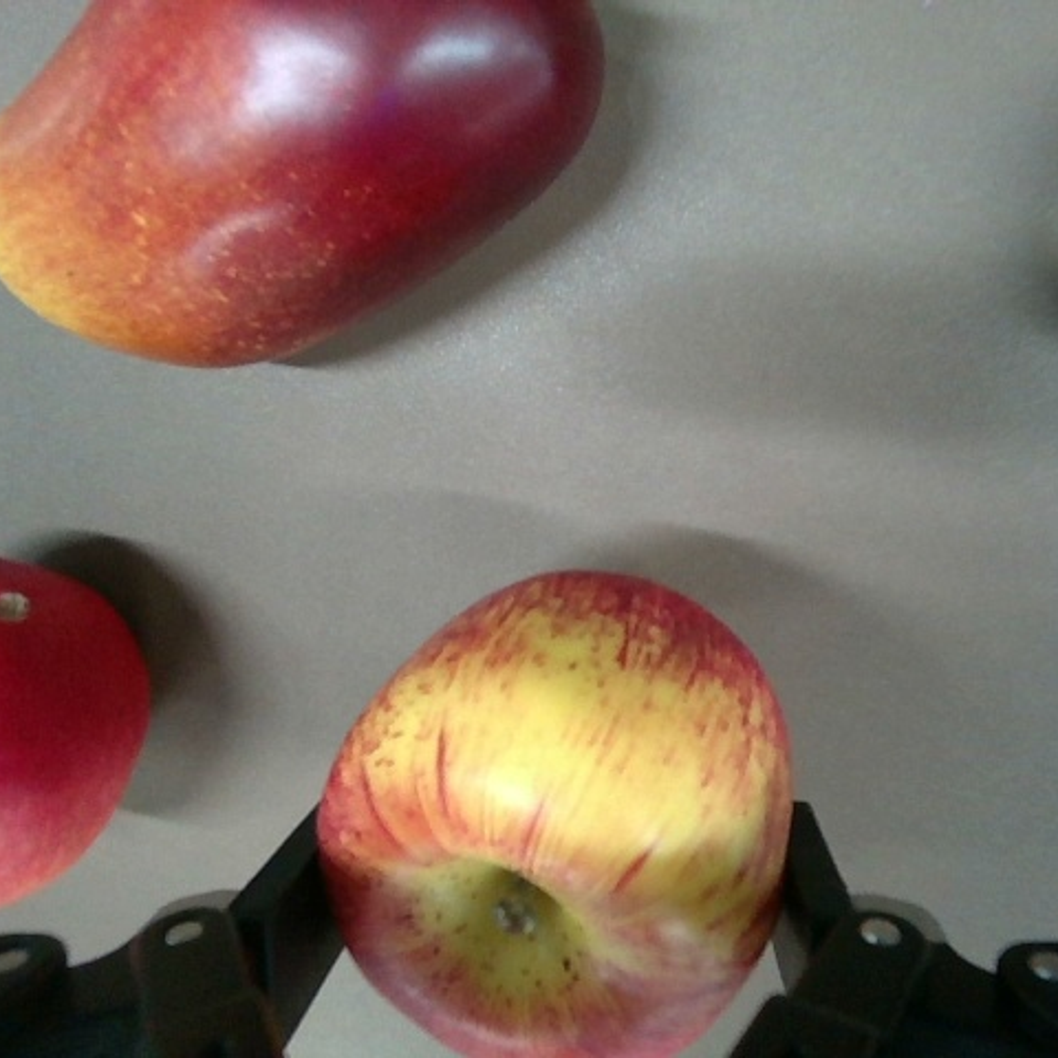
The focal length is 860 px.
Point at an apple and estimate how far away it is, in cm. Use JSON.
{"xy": [556, 803], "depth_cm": 11.0}
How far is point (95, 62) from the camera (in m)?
0.13
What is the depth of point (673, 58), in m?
0.17
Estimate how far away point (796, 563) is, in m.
0.19
